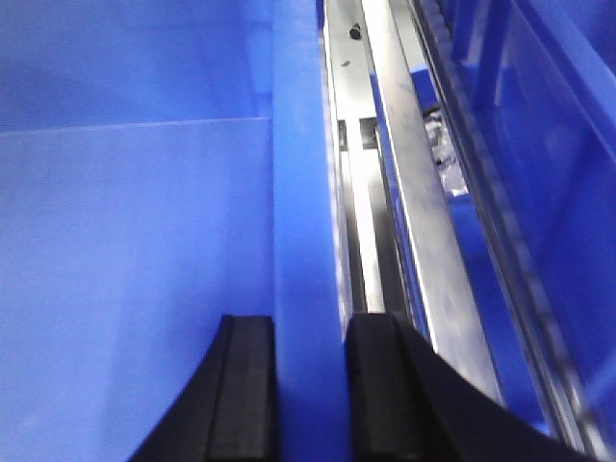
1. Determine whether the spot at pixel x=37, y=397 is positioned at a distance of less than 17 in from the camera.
Yes.
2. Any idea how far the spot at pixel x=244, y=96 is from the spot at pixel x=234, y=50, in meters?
0.040 m.
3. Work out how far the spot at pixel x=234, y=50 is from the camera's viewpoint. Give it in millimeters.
278 mm.
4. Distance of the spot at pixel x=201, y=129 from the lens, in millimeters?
327 mm.
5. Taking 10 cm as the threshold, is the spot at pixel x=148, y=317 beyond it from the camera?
Yes.
